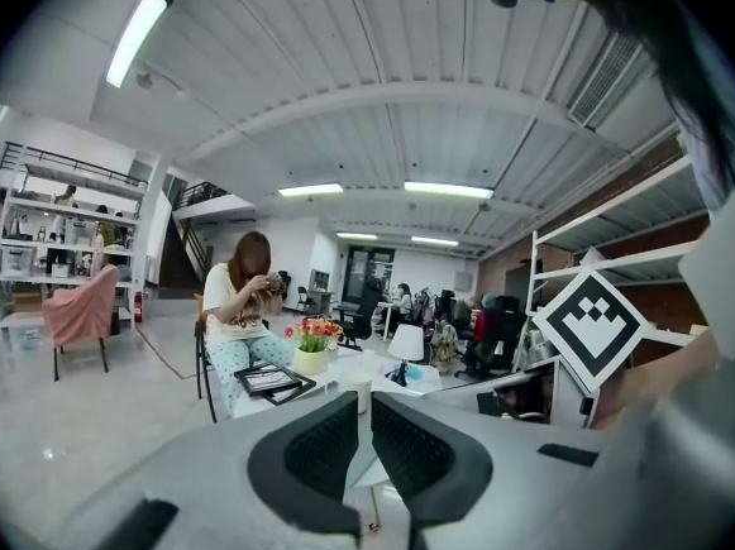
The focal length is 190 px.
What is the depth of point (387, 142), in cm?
202.9
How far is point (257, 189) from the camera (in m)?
3.573
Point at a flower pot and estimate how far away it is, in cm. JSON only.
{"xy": [306, 362], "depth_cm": 58.9}
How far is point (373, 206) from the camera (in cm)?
406.9
